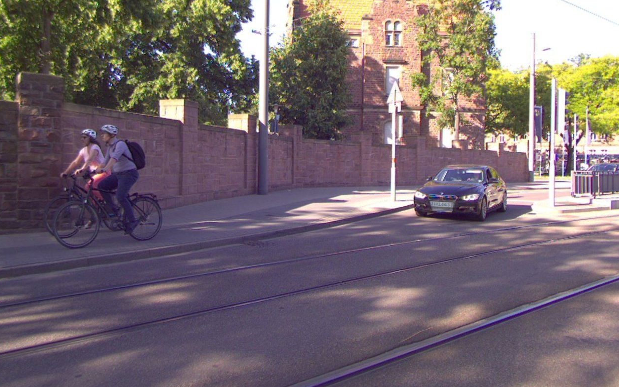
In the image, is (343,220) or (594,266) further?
(343,220)

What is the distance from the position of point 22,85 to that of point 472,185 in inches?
429

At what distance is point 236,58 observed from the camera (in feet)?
103

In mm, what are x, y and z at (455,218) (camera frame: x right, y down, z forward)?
(3664, 594, 12829)

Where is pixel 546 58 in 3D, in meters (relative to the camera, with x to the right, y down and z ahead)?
(28.75, -15.93, 61.36)

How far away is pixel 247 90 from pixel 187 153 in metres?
22.2

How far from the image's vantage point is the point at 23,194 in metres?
8.34

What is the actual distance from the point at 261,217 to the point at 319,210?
2285 mm

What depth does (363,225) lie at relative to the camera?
11.4 meters

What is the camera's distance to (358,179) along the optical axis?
2456 cm

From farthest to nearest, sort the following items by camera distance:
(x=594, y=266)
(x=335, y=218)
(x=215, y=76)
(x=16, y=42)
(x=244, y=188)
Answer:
(x=215, y=76) > (x=16, y=42) > (x=244, y=188) > (x=335, y=218) > (x=594, y=266)

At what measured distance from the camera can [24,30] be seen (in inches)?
646

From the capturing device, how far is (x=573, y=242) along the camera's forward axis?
957cm

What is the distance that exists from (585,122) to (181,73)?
4033cm

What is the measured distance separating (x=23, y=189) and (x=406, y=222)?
8252 mm

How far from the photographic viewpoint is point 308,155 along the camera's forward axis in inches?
872

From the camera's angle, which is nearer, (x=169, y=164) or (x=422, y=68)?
(x=169, y=164)

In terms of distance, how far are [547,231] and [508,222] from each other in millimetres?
1542

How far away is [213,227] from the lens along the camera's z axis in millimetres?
9256

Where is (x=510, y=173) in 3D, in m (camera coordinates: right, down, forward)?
(14.47, -1.43, 36.82)

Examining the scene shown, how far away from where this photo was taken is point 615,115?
2071 inches

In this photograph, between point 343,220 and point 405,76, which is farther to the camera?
point 405,76

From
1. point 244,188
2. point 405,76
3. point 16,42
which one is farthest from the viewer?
point 405,76
